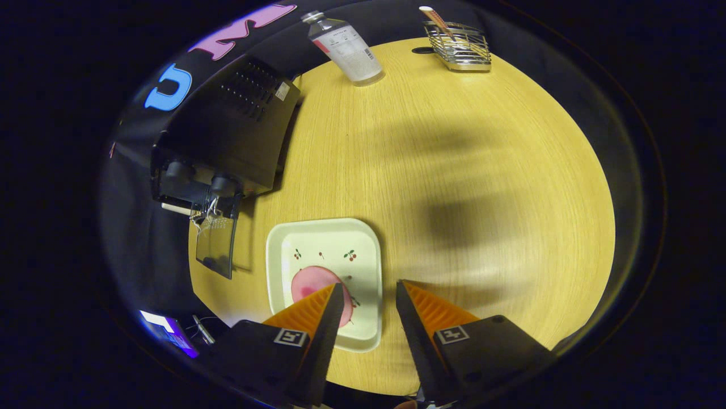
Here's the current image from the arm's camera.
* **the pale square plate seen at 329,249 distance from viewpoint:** 19.2 cm
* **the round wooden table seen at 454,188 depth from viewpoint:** 14.8 cm
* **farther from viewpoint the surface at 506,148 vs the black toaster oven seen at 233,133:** The black toaster oven seen at 233,133
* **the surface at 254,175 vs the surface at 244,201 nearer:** The surface at 254,175
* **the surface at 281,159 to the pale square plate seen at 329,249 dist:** 18.6 cm
